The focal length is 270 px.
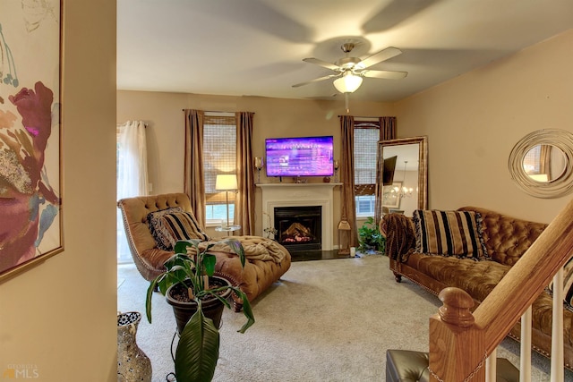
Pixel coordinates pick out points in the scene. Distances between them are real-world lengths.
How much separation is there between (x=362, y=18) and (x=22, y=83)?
2.34 meters

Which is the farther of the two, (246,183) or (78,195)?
(246,183)

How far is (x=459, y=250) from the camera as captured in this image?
2848 mm

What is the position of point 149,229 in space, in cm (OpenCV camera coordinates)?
(-147, 42, 289)

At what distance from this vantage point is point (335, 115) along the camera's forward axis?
476 centimetres

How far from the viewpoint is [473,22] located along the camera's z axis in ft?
7.62

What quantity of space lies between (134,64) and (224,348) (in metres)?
3.13

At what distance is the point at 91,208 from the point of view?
3.32ft

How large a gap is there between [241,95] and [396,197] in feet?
10.2

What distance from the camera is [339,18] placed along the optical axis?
222 cm

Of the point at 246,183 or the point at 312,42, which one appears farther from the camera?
the point at 246,183

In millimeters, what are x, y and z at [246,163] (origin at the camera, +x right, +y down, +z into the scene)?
(-651, -453, 4379)

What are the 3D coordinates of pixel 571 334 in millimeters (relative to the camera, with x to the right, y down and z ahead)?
(1637, 822, 1539)

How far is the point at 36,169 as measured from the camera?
2.25 ft

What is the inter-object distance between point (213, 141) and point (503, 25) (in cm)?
376

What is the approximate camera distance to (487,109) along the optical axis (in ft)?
10.7

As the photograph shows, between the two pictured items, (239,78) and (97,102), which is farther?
(239,78)

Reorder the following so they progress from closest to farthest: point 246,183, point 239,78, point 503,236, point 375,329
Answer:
point 375,329
point 503,236
point 239,78
point 246,183

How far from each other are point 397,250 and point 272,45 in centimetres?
261

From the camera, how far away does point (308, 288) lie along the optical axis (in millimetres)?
3064

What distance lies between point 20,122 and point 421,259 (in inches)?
122

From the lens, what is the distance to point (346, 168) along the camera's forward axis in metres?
4.71

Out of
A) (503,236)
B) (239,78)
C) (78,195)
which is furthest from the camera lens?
(239,78)
